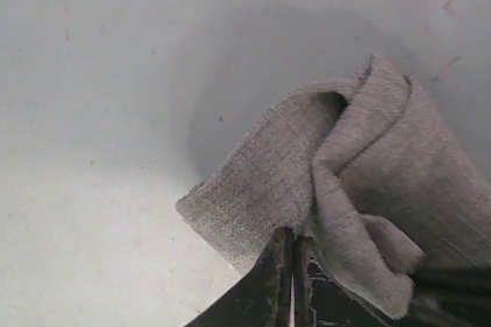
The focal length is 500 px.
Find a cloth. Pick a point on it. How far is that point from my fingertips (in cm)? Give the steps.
Where the fingertips would meet: pixel (295, 247), depth ≈ 14.9 cm
Cloth: pixel (347, 168), depth ≈ 14.4 cm
Forward = object depth - fingertip depth = 14.4 - 14.9 = -0.5 cm
Right of the fingertips ≈ 1.5 cm
Down from the fingertips ≈ -2.3 cm
Distance = √(forward² + right² + down²) = √((-0.5)² + 1.5² + (-2.3)²) = 2.8 cm
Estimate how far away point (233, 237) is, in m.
0.149
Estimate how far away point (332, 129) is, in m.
0.142
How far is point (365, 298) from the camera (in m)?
0.139
